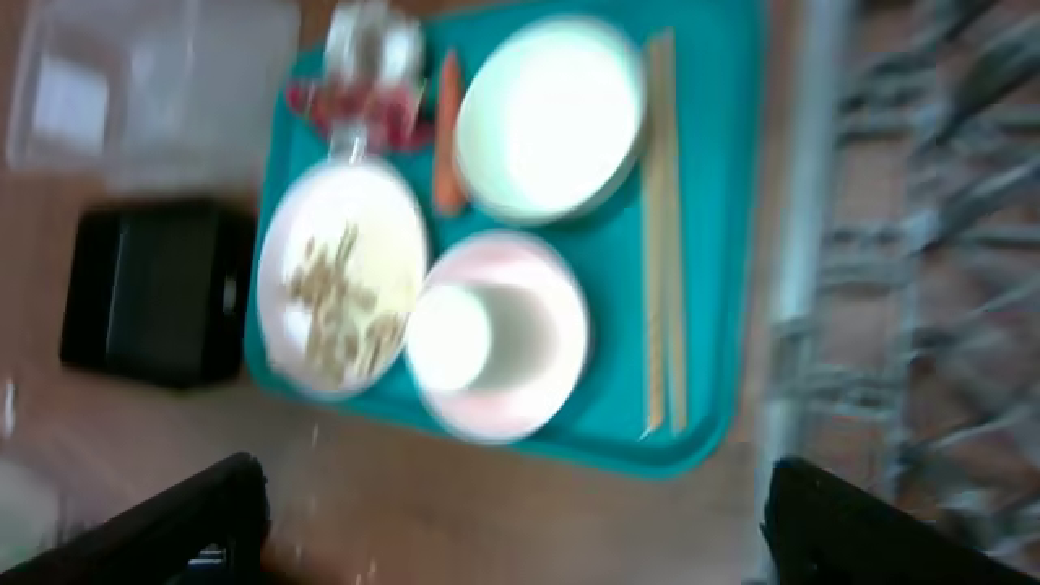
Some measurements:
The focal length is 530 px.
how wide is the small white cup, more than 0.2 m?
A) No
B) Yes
A
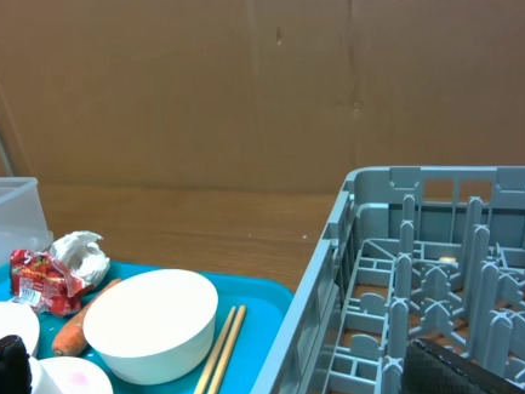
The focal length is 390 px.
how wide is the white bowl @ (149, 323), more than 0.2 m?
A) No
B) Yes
A
